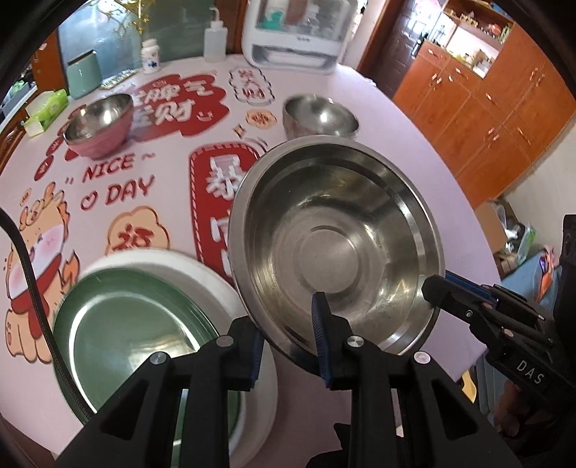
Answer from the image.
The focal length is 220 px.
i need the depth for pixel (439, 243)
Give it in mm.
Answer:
Approx. 138 millimeters.
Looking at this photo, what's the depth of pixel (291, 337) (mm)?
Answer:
Approx. 98 millimeters.
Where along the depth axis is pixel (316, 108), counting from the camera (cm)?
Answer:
Approx. 28.7 centimeters.
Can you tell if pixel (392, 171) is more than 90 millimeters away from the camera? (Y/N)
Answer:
Y.
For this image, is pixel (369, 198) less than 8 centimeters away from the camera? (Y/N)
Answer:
N.
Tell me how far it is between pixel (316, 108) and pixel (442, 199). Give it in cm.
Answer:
Approx. 27.5 centimeters.
